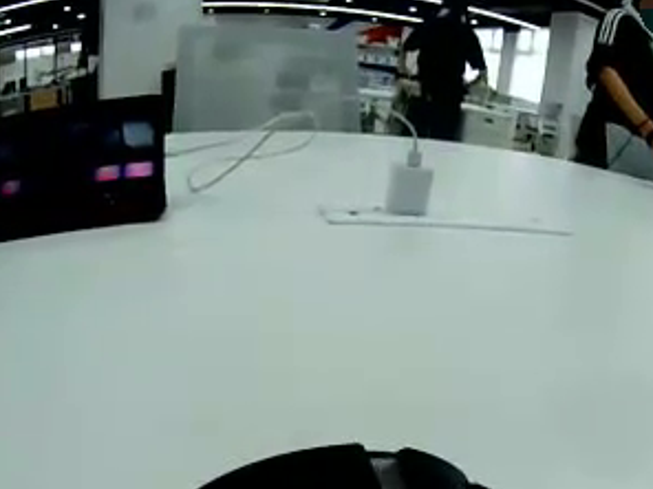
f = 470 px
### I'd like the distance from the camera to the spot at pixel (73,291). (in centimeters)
30.8 centimeters, roughly.

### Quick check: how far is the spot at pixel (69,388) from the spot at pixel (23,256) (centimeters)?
roughly 22.0 centimeters

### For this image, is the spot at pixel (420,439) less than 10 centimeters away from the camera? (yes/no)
no

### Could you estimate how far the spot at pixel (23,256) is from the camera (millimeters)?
The depth is 364 millimeters.

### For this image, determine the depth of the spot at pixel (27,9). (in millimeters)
Roughly 4466 millimeters.

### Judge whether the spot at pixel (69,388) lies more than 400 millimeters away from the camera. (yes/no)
no

